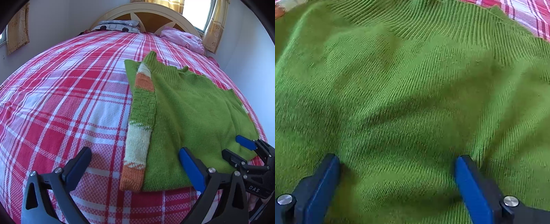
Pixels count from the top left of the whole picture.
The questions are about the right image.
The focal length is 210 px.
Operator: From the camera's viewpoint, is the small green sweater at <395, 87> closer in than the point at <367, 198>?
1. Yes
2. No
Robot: 2
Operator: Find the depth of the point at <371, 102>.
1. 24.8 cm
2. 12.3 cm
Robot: 2
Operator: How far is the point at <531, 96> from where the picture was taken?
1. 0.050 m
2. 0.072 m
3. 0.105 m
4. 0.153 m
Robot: 4
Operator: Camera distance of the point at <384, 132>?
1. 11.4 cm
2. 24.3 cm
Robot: 1
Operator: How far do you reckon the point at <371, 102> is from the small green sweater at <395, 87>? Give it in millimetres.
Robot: 19 mm
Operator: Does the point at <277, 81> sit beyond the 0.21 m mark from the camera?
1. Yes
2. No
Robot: 2
